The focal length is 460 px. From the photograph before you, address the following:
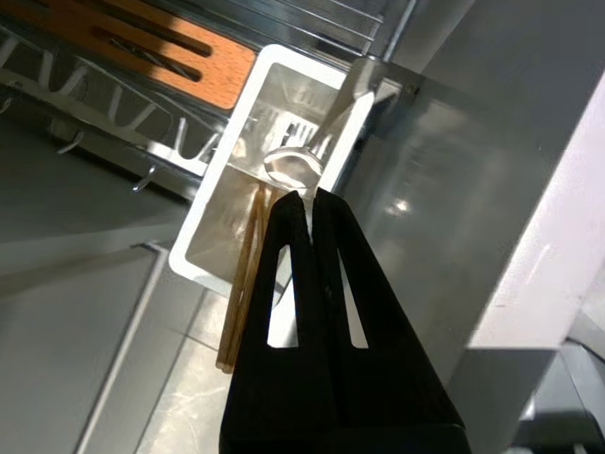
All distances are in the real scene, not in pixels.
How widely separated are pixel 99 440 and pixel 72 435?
0.11 m

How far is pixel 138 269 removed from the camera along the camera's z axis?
17.33 inches

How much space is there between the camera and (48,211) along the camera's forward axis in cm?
31.7

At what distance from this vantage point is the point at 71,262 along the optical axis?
320 millimetres

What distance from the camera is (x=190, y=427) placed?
0.94 m

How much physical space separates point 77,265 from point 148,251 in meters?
0.13

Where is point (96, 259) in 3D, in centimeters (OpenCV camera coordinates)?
(-16.9, 2.6, 35.8)

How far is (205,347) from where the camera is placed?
2.960 ft

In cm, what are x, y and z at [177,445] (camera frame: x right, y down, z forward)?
(-26.9, 46.4, 94.4)

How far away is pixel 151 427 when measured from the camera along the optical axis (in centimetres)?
93.6

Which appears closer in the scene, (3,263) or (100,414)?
(3,263)

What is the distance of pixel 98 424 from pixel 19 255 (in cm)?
31.5

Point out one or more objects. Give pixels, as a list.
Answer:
- silver metal handle (338,110)
- light wooden chopsticks (243,272)

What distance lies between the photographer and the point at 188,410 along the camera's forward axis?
0.93 metres

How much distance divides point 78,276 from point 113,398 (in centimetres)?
24.8

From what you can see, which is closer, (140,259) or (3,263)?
(3,263)

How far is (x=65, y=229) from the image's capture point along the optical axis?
30.9 cm
